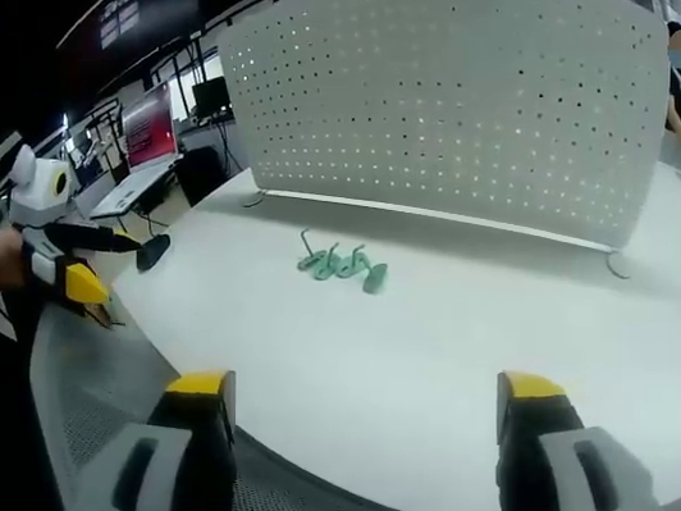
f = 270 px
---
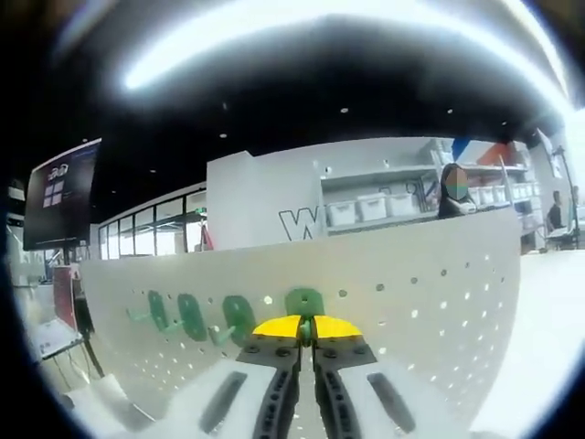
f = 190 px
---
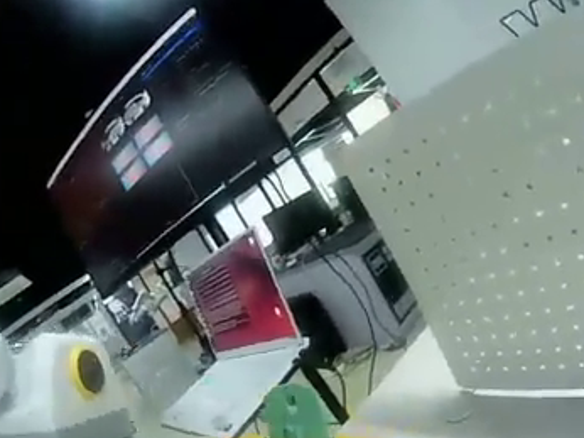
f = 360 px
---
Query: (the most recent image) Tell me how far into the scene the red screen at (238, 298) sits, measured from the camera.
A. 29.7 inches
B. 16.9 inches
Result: A
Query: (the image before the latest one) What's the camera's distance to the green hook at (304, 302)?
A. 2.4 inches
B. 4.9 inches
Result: B
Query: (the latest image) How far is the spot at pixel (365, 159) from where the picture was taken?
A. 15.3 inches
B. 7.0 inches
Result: A
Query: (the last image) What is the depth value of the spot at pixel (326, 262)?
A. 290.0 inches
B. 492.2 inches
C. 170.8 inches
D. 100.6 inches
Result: D
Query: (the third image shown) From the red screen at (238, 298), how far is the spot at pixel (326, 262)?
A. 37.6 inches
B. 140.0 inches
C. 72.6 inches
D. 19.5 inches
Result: C
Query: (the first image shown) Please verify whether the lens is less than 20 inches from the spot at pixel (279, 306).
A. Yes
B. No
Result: A
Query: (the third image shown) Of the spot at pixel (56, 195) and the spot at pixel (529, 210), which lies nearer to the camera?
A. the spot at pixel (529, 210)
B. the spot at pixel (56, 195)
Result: A
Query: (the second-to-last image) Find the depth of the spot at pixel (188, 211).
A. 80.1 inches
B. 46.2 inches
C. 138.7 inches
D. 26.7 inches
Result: C
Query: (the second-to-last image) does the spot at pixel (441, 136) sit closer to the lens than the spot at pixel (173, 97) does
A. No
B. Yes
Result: A
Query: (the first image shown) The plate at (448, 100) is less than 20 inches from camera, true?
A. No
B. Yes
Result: B
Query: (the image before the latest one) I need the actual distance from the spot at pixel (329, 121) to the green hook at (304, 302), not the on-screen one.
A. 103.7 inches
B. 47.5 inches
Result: A
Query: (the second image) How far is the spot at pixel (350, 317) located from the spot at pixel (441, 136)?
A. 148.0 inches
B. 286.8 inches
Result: A
